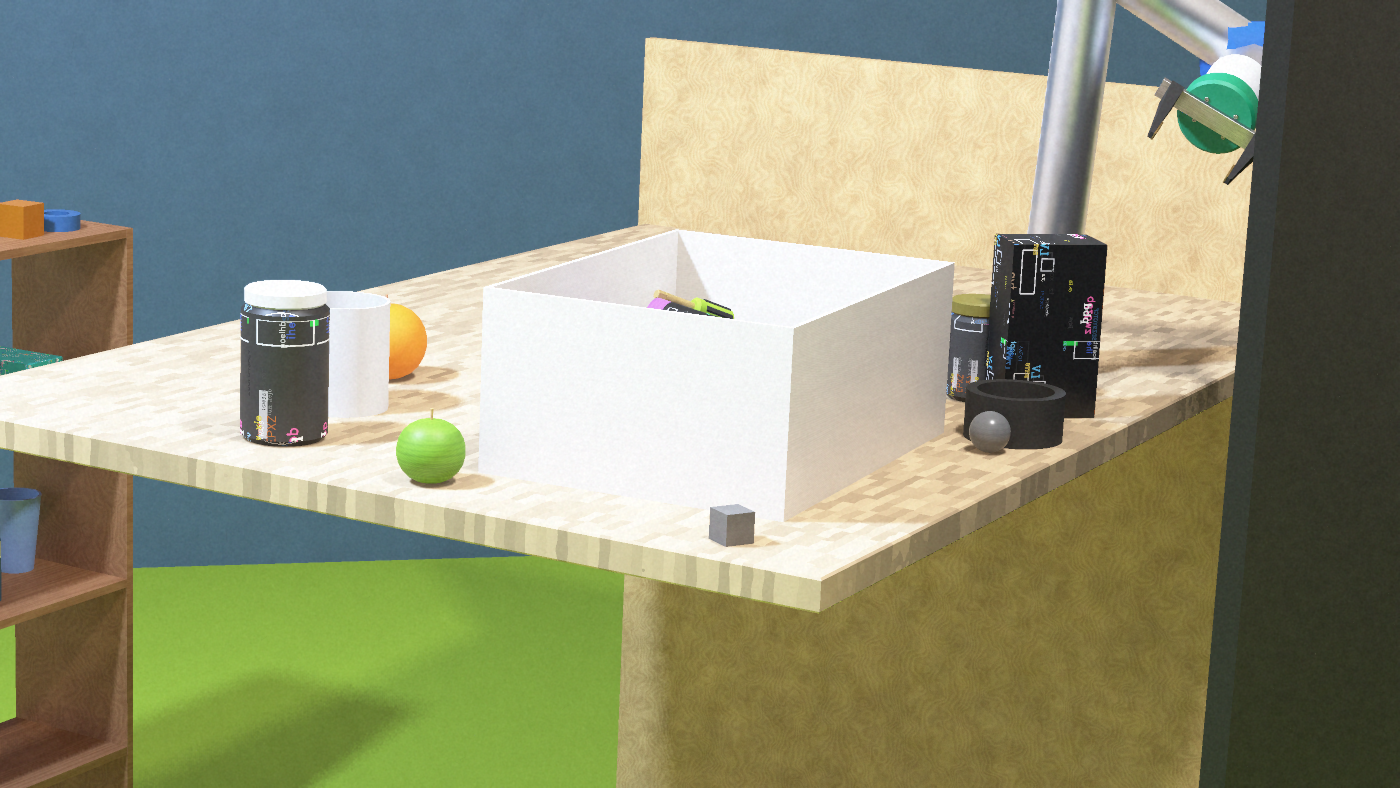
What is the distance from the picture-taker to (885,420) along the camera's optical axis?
263.0 centimetres

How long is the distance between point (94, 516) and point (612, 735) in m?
1.154

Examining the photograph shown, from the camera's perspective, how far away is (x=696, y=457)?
96.66 inches

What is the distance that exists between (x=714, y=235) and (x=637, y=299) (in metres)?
0.113

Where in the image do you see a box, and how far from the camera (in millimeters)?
[1048, 314], 2841 millimeters

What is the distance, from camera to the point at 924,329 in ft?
8.842

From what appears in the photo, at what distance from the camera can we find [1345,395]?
2.254 meters

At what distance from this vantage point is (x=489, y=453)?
8.344 ft

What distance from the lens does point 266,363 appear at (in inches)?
102.04

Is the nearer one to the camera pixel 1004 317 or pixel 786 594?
pixel 786 594

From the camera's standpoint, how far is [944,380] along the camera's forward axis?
276.8cm

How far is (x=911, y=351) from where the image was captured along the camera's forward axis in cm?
267.0

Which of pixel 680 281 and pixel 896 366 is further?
pixel 680 281

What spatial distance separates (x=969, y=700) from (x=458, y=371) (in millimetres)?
1156

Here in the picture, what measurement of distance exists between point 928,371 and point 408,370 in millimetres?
546

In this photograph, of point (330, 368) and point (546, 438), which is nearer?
point (546, 438)

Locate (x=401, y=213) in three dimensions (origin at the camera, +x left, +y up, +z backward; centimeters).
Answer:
(56.1, 33.9, -531.4)

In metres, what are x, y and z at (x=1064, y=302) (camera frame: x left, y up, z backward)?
(-0.366, 0.092, -2.842)
